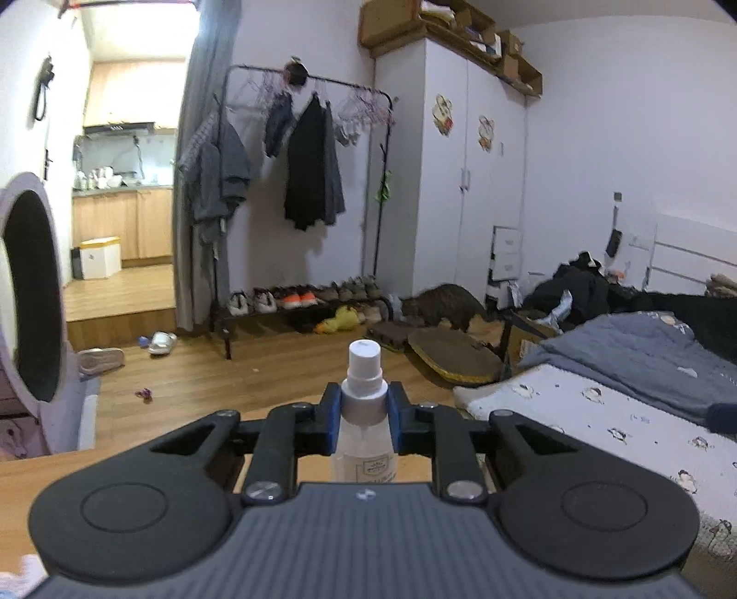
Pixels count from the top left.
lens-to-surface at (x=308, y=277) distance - 214 cm.
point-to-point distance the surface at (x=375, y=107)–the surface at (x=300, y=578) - 217 cm.
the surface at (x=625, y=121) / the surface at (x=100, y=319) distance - 360 cm.
